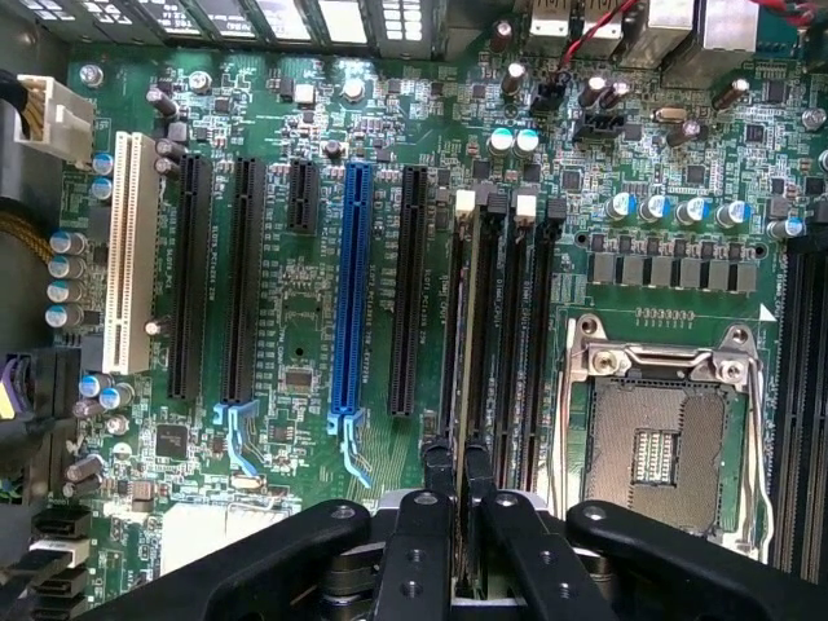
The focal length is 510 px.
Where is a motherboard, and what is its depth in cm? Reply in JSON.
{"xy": [298, 298], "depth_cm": 19.3}
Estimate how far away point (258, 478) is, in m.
0.194
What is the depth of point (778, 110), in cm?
18.8
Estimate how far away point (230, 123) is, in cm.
19.2
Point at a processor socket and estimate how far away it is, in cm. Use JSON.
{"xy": [659, 439], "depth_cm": 18.8}
